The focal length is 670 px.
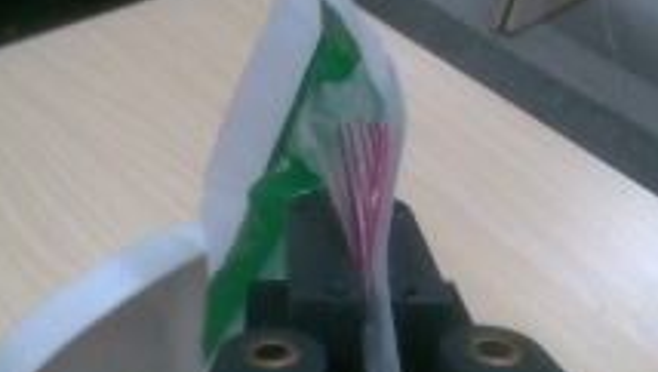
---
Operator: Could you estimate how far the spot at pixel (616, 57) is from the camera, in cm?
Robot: It's 185.2 centimetres away.
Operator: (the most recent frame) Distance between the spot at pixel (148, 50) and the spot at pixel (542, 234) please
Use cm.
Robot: approx 30.3 centimetres
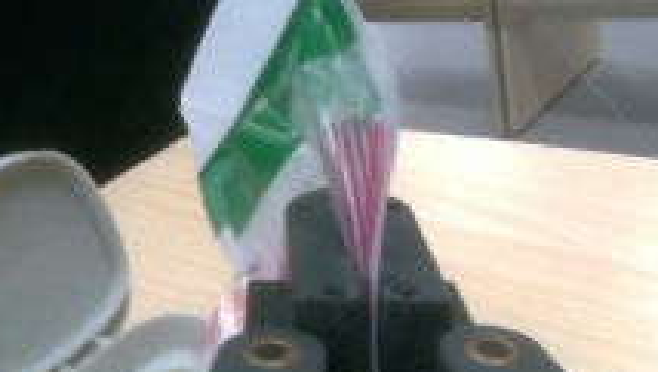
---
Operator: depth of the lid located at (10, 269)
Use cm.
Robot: Its depth is about 22.7 centimetres.
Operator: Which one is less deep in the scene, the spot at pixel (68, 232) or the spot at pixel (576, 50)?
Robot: The spot at pixel (68, 232) is nearer.
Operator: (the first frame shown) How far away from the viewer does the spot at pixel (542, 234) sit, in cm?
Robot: Around 41.5 centimetres.
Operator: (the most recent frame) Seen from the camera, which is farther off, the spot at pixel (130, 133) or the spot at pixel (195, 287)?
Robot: The spot at pixel (130, 133).
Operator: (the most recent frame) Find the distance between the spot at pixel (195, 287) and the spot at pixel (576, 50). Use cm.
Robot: They're about 187.8 centimetres apart.
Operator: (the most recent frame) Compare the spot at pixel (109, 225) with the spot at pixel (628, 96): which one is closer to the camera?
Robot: That's the spot at pixel (109, 225).
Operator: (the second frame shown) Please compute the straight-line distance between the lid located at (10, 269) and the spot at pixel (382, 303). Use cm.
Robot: Just about 18.9 centimetres.
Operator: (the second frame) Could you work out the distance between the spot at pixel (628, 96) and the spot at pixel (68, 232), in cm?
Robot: The distance is about 199.2 centimetres.
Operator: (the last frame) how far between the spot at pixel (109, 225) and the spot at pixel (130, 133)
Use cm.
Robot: Roughly 88.8 centimetres.
